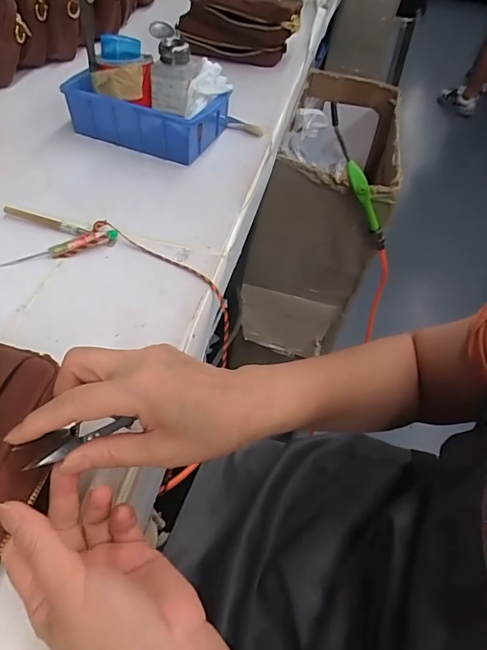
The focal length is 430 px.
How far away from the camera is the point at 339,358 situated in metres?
0.369

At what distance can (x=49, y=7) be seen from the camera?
2.286ft

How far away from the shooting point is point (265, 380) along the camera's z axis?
0.981ft

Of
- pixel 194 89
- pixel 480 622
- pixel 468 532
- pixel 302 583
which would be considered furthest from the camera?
pixel 194 89

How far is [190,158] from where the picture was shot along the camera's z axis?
58.3 cm

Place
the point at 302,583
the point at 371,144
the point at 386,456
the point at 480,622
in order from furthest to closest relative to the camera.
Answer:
1. the point at 371,144
2. the point at 386,456
3. the point at 302,583
4. the point at 480,622

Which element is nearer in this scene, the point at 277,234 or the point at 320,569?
the point at 320,569

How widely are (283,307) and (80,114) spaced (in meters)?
0.560

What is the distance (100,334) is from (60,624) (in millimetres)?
239

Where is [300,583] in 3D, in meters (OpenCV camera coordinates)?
(0.055, 0.251, 0.423)

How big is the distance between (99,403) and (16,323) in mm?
206

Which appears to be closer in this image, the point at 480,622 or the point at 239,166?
the point at 480,622

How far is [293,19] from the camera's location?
0.795 m

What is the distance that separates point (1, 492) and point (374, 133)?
3.493 ft

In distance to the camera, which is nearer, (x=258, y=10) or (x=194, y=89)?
(x=194, y=89)

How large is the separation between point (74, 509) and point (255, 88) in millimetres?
872

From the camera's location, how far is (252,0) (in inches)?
29.85

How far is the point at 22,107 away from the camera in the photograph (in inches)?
26.67

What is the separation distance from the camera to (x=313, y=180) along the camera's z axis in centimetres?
73.1

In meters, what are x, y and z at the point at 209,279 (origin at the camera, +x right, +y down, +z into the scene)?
(-0.035, -0.047, 0.448)

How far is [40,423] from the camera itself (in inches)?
9.53

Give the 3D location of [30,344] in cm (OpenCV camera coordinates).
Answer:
(-18.9, 1.8, 38.6)

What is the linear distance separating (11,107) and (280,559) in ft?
2.390
